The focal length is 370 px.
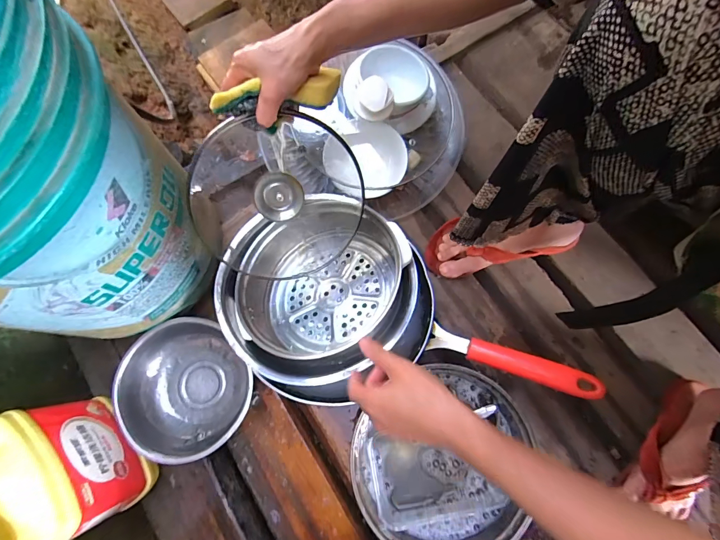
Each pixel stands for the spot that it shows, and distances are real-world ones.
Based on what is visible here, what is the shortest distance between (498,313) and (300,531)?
42.4 cm

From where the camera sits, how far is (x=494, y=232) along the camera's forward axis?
0.411 m

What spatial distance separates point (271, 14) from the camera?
7.471ft

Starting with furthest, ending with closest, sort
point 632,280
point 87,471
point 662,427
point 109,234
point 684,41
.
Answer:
point 632,280 > point 662,427 > point 87,471 > point 109,234 > point 684,41

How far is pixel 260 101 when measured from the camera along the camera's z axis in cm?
38.1

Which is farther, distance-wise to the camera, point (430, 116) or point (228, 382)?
point (430, 116)

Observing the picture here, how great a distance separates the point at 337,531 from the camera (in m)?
0.515

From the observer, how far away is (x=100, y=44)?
1509 millimetres

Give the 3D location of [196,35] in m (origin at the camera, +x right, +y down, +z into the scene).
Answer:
(-0.819, -1.175, 1.848)

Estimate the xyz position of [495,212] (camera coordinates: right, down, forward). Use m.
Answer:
(0.138, -0.059, 0.376)

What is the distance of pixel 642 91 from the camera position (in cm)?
21.6

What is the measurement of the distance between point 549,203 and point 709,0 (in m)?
0.268

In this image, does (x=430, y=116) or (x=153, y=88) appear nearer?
(x=430, y=116)

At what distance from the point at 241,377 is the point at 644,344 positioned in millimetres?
603

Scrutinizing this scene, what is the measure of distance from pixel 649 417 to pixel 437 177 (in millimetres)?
487

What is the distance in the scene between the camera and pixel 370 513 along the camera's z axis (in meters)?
0.441

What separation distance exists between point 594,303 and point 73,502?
2.324 ft

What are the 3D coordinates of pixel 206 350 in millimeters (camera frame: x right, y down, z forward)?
(-235, 123, 564)

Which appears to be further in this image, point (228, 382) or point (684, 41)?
point (228, 382)

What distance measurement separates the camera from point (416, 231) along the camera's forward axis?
60.1 centimetres

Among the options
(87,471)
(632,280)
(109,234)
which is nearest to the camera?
(109,234)

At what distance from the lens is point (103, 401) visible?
0.508 metres

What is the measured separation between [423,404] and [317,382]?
17.7 cm
